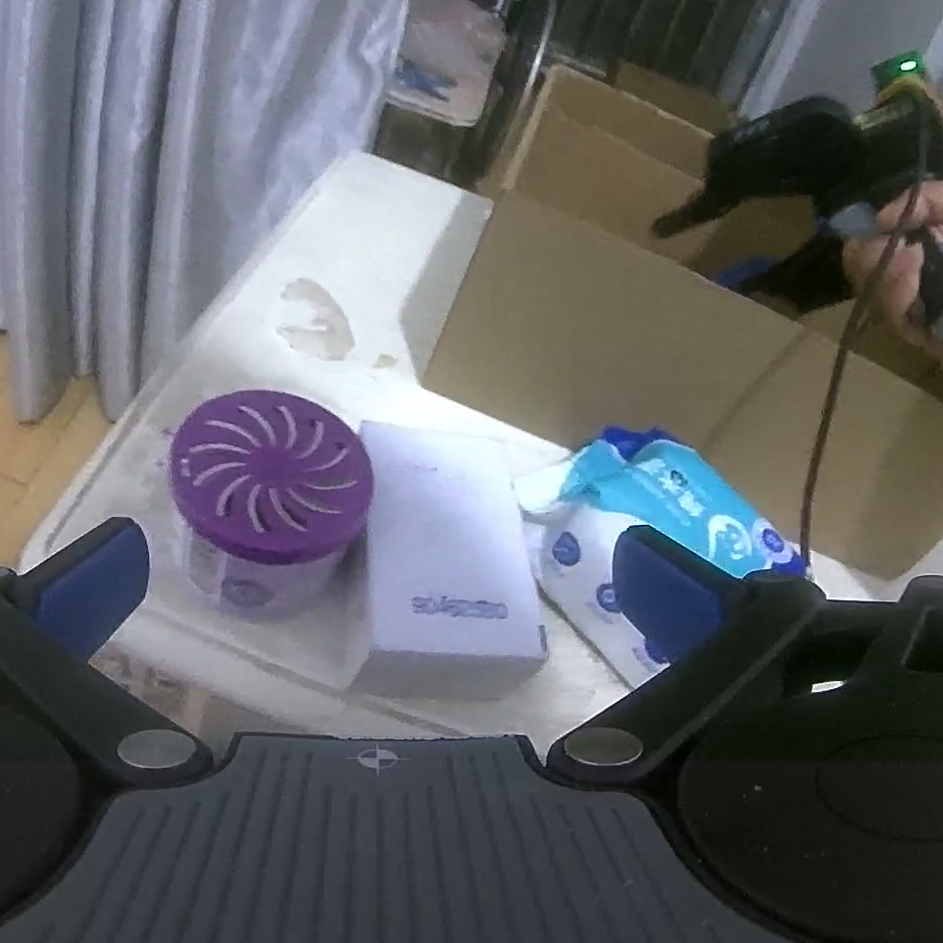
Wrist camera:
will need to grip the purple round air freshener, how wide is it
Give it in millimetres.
around 57 mm
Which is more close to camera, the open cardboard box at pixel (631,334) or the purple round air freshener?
the purple round air freshener
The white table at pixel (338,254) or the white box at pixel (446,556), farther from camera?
the white table
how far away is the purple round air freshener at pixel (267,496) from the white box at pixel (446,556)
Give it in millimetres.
around 58 mm
